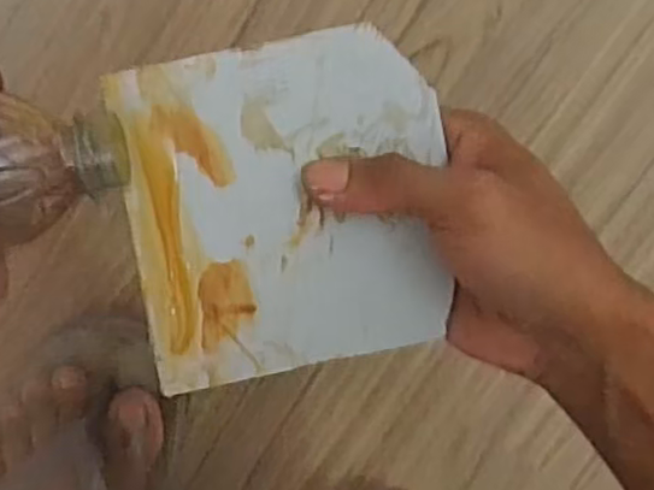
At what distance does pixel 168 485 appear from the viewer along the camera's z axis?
49.4 cm

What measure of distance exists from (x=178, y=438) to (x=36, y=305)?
0.375 feet

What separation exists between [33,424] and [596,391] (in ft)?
0.970

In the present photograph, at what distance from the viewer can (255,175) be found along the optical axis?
0.319 meters

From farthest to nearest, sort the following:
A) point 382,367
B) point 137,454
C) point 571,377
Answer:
point 382,367 > point 137,454 > point 571,377

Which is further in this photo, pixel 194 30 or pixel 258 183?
pixel 194 30

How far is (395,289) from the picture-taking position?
0.327 meters

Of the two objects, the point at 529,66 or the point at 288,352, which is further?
the point at 529,66

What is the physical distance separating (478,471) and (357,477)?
73mm

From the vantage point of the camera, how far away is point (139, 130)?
0.313m

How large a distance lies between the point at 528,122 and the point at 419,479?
0.723 ft

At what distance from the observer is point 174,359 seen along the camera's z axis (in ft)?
1.053

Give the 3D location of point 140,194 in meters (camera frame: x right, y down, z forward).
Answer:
(-0.072, -0.020, 0.315)

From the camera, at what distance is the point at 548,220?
11.46 inches

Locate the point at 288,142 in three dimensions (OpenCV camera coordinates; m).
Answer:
(-0.015, -0.040, 0.319)

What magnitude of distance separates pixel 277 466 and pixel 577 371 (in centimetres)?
24.0

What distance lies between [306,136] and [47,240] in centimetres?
21.5

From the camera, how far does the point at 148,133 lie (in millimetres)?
314

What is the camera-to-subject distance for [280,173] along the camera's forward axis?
1.049ft

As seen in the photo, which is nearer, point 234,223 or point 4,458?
point 234,223

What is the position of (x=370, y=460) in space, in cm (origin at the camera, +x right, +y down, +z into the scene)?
(2.5, 12.8, 50.0)

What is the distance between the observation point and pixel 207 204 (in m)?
0.318

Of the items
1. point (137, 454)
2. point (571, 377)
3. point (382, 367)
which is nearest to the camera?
point (571, 377)
